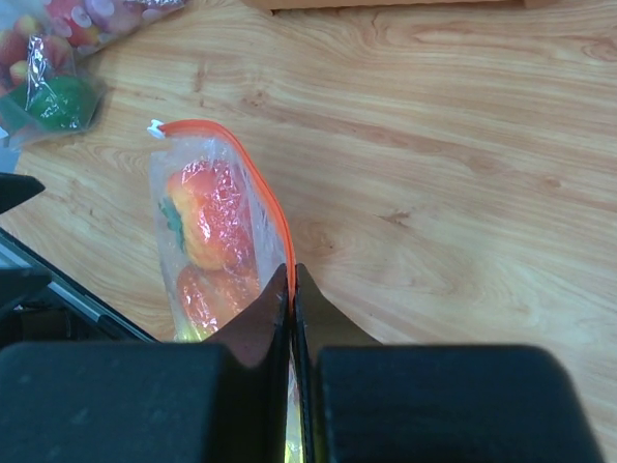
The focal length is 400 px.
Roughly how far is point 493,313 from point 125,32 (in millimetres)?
521

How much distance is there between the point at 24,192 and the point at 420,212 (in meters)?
0.287

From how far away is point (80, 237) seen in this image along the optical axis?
504 mm

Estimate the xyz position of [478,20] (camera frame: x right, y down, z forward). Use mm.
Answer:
(136, -168, 317)

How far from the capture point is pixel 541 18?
11.68 inches

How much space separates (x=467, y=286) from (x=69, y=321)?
439 millimetres

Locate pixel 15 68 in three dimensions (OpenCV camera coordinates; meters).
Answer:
(-0.360, -0.200, 0.471)

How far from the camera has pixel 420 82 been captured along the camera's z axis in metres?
0.331

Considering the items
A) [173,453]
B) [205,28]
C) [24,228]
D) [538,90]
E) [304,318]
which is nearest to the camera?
[173,453]

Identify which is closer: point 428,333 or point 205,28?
point 428,333

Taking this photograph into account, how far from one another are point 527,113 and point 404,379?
1.037 ft

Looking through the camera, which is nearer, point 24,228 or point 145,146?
point 145,146

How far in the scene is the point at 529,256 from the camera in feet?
0.917

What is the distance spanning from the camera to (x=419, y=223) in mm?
316

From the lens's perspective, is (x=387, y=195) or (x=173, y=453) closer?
(x=173, y=453)

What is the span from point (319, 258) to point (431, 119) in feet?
0.481

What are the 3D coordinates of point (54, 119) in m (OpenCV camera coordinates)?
(-0.318, -0.140, 0.485)

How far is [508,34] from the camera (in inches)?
12.03

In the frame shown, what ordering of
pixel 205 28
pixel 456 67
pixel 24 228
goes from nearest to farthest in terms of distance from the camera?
1. pixel 456 67
2. pixel 205 28
3. pixel 24 228

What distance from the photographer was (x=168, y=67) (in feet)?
1.555

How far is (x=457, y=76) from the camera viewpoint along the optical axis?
1.046 ft

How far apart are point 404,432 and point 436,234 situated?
294 mm

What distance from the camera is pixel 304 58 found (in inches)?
15.22
